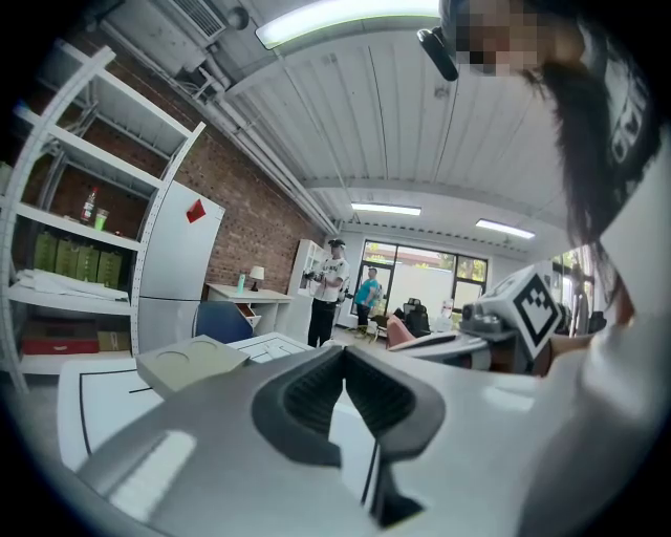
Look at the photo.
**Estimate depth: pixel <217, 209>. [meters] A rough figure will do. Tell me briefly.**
Around 1.1 meters.

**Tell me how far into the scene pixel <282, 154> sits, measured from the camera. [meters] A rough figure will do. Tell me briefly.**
Depth: 2.2 meters.

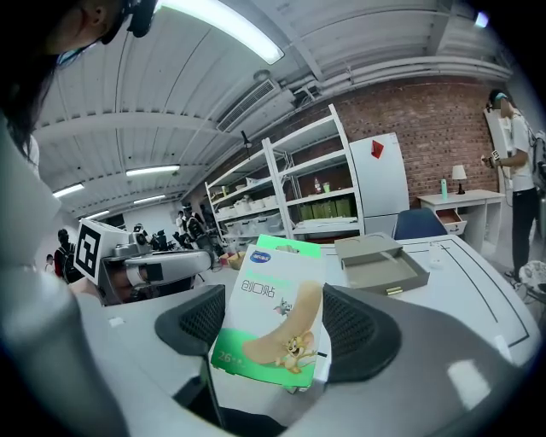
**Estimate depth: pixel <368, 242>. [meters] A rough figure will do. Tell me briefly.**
Around 0.5 meters.

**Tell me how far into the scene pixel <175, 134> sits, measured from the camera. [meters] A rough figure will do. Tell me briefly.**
Depth: 1.9 meters.

